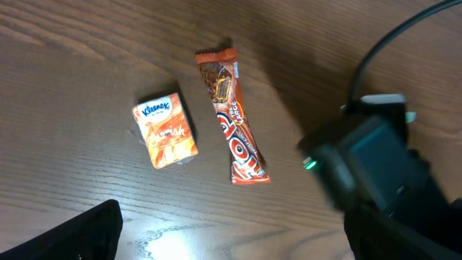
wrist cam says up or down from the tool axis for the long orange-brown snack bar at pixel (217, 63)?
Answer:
up
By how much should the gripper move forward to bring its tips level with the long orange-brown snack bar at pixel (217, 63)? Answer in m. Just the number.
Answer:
0.214
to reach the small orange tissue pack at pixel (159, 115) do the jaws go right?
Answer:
No
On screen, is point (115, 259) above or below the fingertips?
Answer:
Below
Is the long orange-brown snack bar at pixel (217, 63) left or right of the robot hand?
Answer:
left
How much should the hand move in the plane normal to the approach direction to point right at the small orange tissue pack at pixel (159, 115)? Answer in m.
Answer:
left by 0.079, down by 0.026
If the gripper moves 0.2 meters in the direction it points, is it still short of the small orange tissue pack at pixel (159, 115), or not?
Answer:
No
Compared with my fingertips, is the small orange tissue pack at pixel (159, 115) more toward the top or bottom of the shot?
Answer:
Top
